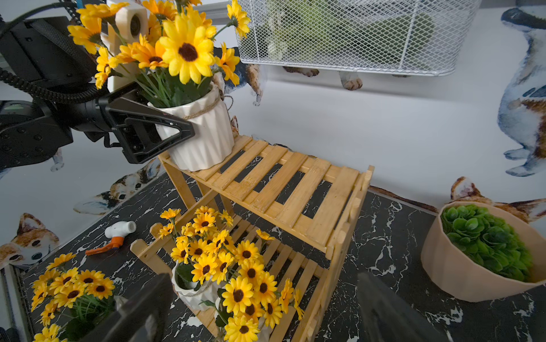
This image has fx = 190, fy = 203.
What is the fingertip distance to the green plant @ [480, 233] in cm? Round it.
42 cm

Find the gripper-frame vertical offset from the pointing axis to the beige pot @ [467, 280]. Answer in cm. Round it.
Down: 19 cm

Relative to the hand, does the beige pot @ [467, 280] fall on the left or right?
Right

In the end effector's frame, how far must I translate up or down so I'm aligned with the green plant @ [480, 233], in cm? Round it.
Down: 13 cm

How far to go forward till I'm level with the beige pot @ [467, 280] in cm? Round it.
14 cm

